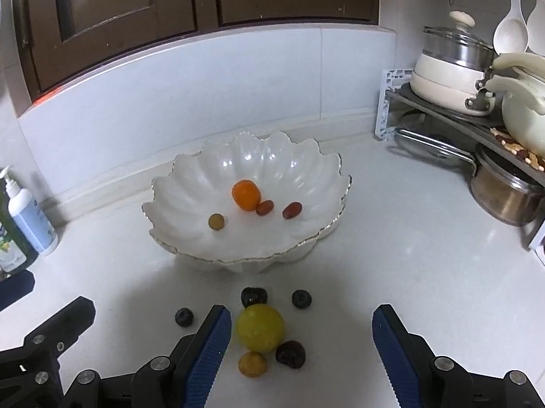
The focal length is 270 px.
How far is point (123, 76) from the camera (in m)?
0.323
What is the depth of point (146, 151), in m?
0.434
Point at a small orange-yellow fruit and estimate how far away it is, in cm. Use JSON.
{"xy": [252, 364], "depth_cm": 23.3}
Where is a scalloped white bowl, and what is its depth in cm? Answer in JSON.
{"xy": [191, 195], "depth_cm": 41.2}
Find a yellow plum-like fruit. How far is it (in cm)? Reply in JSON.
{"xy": [261, 327], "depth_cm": 24.0}
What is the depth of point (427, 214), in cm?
40.5
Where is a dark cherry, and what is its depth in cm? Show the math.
Position in the image: (290, 354)
Endpoints: (277, 347), (305, 360)
Size in the image = √((305 - 277)² + (360 - 347)²) = 31 px
Actual size ≈ 2.9 cm
Distance from the camera = focal length · actual size / size in the image = 270 · 2.9 / 31 = 25.3 cm
